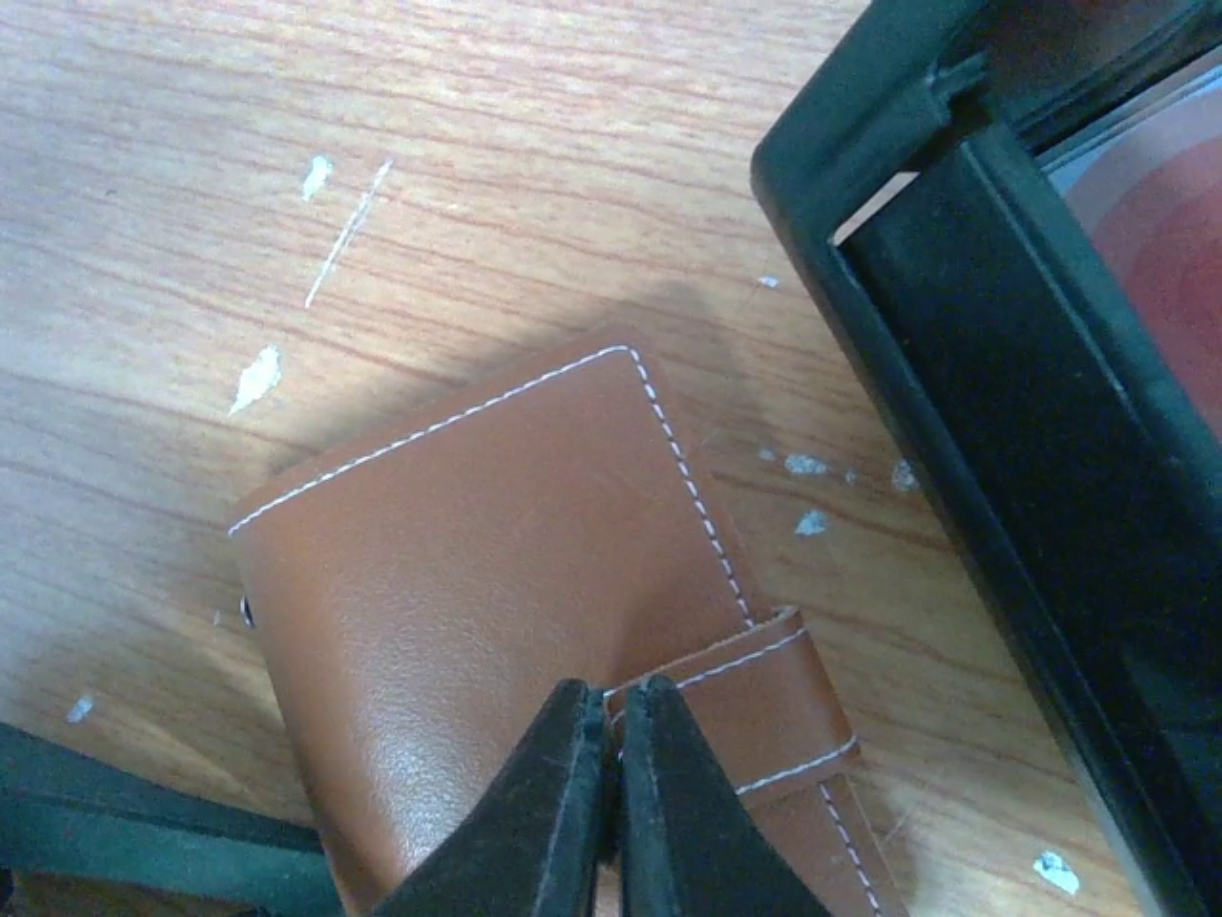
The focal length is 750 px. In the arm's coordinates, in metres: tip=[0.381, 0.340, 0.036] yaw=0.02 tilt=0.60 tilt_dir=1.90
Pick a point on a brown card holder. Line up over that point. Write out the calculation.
Brown card holder: pixel (524, 535)
Where the gripper would land: (651, 674)
Error right in the image ≈ -0.020 m
Error up in the image ≈ 0.022 m
Image right, in the arm's axes = (cos(yaw), sin(yaw)) = (cos(0.02), sin(0.02)) = (1.000, 0.020)
Image up, in the arm's axes = (-sin(yaw), cos(yaw)) = (-0.020, 1.000)
Move = error right * image right + error up * image up = -0.020 * (1.000, 0.020) + 0.022 * (-0.020, 1.000) = (-0.020, 0.022) m
New position = tip + move = (0.381, 0.340) + (-0.020, 0.022) = (0.361, 0.362) m
Distance to move = sqrt((-0.020)^2 + 0.022^2) = 0.030 m
Already lined up (within 0.02 m)? 0.030 >= 0.02, so no
